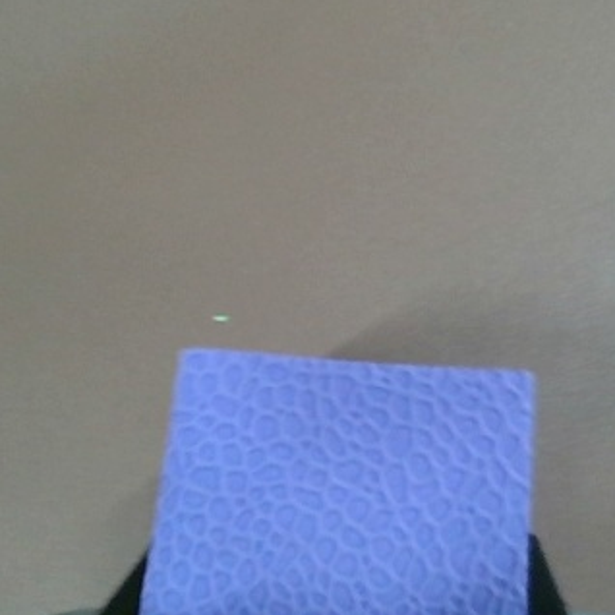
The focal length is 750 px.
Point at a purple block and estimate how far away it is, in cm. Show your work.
Position in the image: (337, 590)
Edges: (153, 541), (527, 568)
Size in the image = √((527 − 153)² + (568 − 541)²) = 375 px
Real size ≈ 5.9 cm
Depth = focal length × real size ÷ size in the image = 750 × 5.9 ÷ 375 = 11.8 cm
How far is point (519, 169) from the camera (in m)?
0.200
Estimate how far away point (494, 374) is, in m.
0.124
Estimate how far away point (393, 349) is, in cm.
18.7
